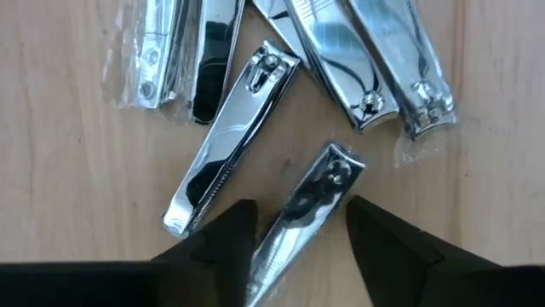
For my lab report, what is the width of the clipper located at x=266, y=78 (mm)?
Approx. 14 millimetres

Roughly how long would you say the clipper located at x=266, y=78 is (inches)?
Approx. 2.9 inches

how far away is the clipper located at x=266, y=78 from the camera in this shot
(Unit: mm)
Approx. 91 millimetres

